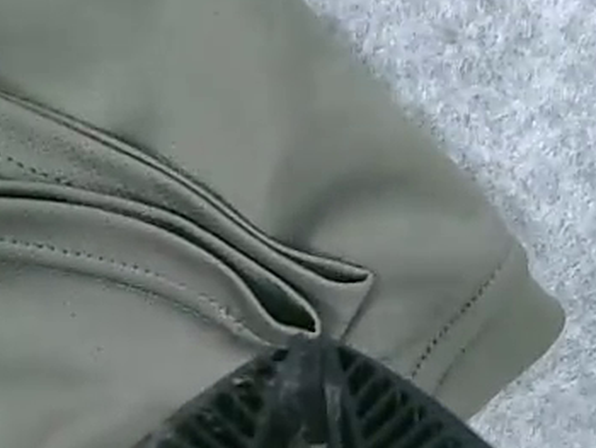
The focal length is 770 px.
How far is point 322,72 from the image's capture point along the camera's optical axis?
17.5 centimetres

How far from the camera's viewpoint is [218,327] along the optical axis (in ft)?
0.604

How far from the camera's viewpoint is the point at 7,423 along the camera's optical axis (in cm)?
18.2

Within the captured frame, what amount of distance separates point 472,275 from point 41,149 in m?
0.102

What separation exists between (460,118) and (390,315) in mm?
51

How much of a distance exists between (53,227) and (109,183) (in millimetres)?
16

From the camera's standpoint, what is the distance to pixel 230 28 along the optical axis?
0.560 feet

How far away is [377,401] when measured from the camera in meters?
0.116

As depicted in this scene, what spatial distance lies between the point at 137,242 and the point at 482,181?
8.5cm

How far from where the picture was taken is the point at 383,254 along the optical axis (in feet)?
0.598

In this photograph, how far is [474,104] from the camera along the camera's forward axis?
0.618ft

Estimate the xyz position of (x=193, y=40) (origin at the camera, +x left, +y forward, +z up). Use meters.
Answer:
(0.022, 0.171, 0.039)

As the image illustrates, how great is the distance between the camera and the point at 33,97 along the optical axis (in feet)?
0.559

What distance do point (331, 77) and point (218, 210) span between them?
3.9 cm

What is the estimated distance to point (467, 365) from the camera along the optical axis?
19.3 cm

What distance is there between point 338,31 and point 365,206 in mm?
40

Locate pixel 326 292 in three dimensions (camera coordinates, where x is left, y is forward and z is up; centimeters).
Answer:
(-0.7, 18.1, -1.6)

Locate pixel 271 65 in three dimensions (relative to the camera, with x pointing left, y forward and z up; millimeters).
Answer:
(6, 173, 35)
